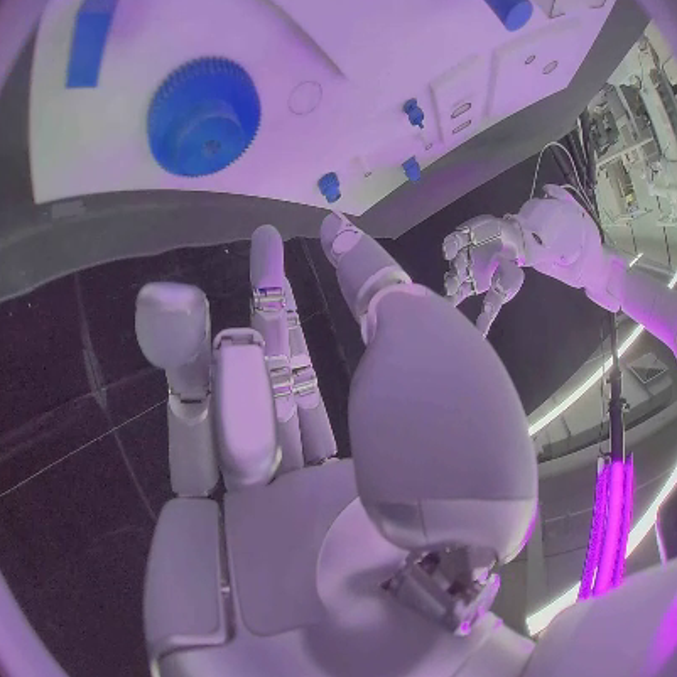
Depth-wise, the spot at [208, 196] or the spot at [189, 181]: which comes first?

the spot at [189, 181]

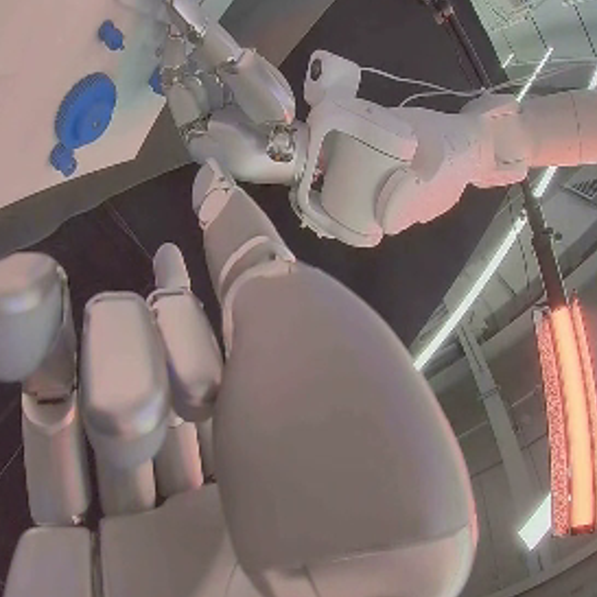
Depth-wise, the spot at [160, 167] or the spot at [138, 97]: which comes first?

the spot at [138, 97]

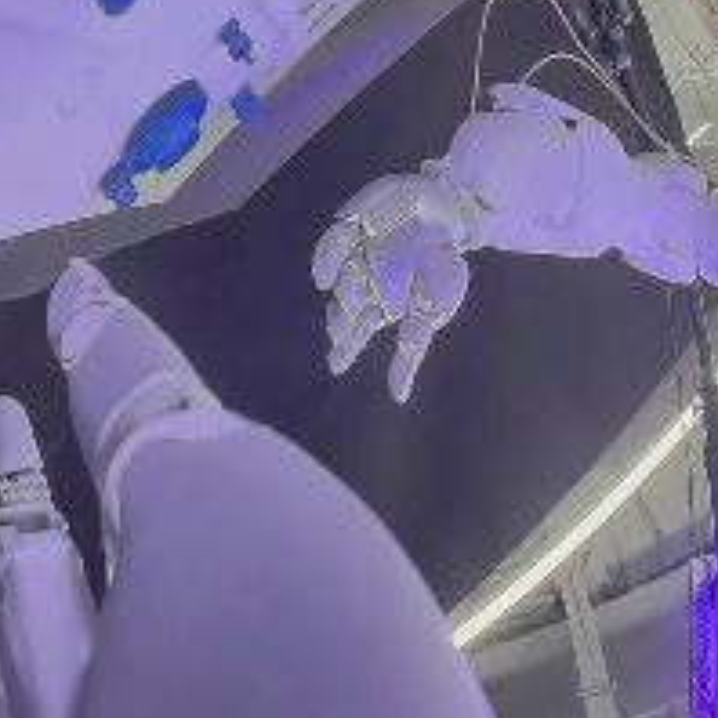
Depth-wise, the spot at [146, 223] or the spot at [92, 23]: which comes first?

the spot at [92, 23]

